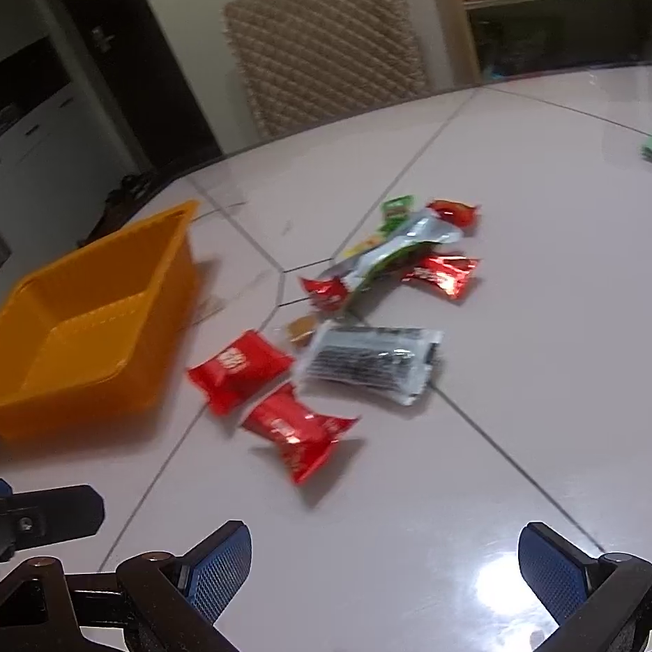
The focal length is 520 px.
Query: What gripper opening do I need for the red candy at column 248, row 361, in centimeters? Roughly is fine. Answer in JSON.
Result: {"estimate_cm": 4}
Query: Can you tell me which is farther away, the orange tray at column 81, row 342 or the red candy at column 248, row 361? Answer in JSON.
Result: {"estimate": "orange tray"}
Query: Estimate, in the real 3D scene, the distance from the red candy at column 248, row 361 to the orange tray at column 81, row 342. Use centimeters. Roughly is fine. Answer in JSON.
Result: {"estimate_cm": 26}
